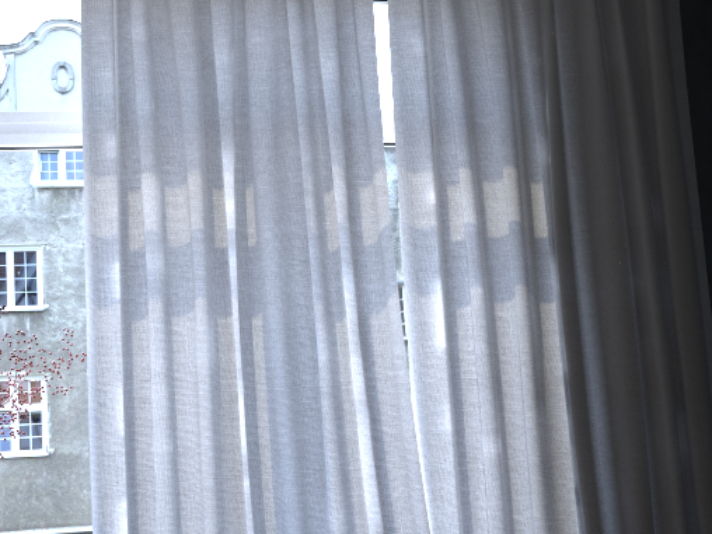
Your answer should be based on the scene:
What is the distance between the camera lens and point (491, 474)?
3513 mm

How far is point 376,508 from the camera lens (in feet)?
11.2

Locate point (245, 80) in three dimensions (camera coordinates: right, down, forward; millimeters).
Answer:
(-308, -522, 3457)

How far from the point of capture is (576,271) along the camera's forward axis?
3612 millimetres

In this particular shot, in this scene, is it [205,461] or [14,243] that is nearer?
[205,461]

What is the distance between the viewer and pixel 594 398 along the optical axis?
358cm

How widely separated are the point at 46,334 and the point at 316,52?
3.75ft

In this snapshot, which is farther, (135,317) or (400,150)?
(400,150)

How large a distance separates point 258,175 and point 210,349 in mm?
505

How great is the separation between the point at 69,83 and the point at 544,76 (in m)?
1.44

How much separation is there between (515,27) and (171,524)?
1.73m

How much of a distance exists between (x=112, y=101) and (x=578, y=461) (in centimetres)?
164

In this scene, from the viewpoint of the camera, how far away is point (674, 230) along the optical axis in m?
3.70

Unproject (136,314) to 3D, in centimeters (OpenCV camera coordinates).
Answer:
(-58, 13, 328)

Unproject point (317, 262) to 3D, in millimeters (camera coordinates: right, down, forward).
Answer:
(-108, -12, 3451)

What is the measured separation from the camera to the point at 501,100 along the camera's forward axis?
368 centimetres

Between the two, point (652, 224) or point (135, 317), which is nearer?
point (135, 317)

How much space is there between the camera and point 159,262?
337cm

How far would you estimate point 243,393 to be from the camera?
3336 mm

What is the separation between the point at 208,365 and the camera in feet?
11.0

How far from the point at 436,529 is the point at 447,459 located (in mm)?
192
